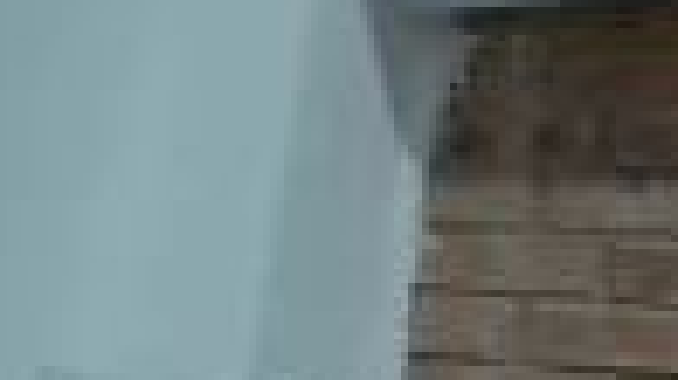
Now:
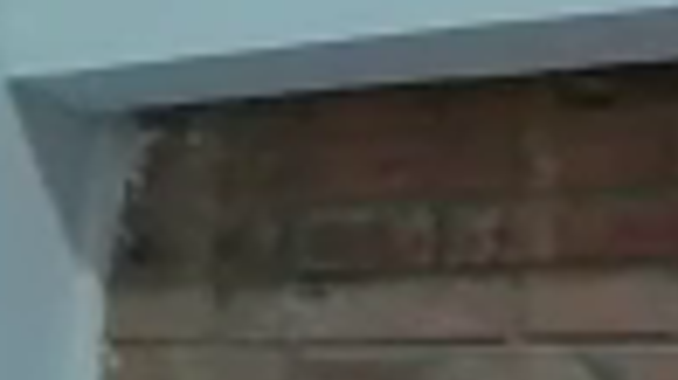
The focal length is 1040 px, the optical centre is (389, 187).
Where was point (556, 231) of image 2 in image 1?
out of view
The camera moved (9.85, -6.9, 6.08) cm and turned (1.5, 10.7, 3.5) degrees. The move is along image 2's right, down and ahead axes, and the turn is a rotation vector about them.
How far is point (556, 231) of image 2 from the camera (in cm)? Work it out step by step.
Same point in image 1: out of view, so can't triangulate
Depth: about 77.5 cm
